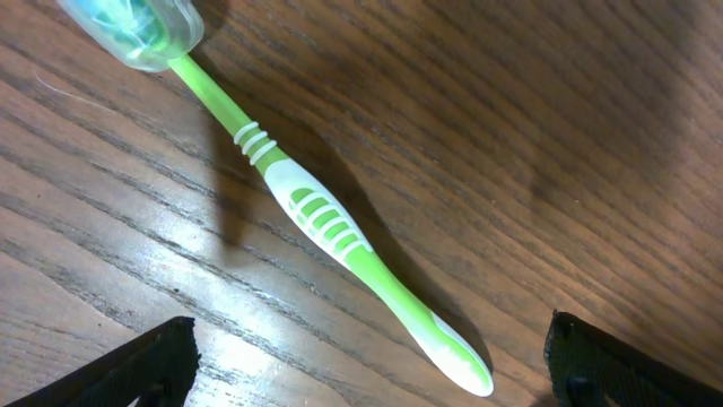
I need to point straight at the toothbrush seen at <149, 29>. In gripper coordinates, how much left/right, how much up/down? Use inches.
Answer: 2.1 inches left, then 2.8 inches up
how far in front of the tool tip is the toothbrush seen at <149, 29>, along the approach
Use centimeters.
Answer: 3.1 centimeters
